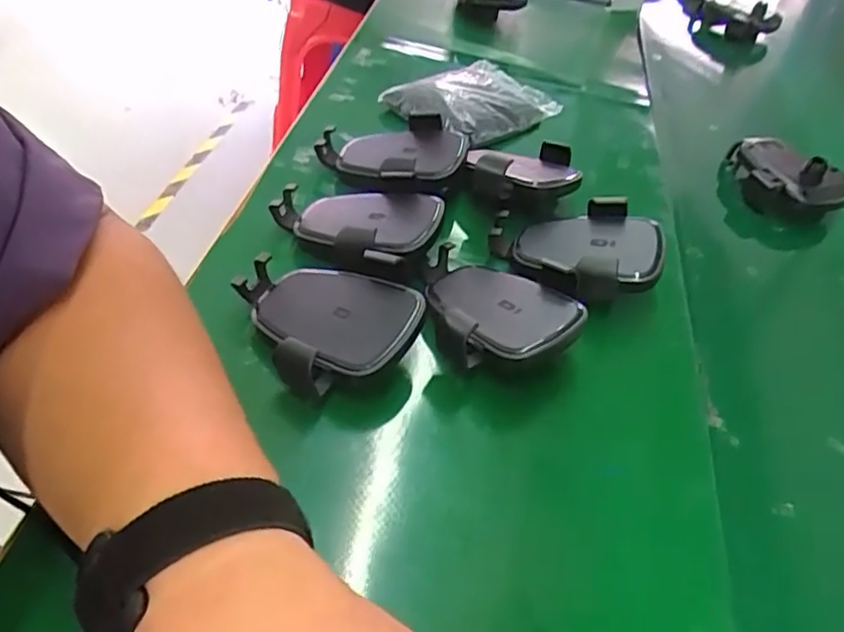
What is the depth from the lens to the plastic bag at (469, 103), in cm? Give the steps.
Edge pixels: (377, 100), (561, 109)
Real size across the line of sight: about 18.3 cm
Size in pixels = sqrt((561 - 377)^2 + (109 - 100)^2) = 184 px
Focal length: about 630 px
Distance = focal length * real size / size in pixels = 630 * 18.3 / 184 = 62.7 cm
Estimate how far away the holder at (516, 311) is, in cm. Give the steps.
Edge pixels: (432, 319), (586, 309)
Real size across the line of sight: about 10.0 cm
Size in pixels = sqrt((586 - 432)^2 + (319 - 309)^2) = 154 px
Distance = focal length * real size / size in pixels = 630 * 10.0 / 154 = 40.9 cm
